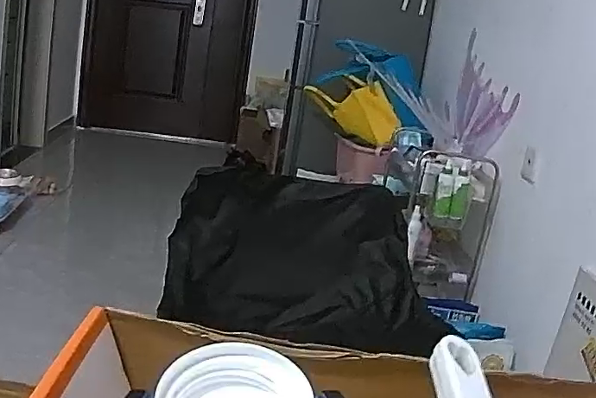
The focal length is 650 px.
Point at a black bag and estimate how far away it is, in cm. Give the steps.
Position in the image: (290, 259)
Edge pixels: (172, 233), (410, 271)
Span in pixels = √((410 − 172)² + (271 − 233)²) = 241 px
True span ≈ 49.4 cm
Depth = focal length × true span ÷ span in pixels = 650 × 49.4 ÷ 241 = 133.2 cm
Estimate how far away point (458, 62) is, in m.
2.227
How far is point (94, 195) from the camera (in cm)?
310.7
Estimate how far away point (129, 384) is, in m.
0.344
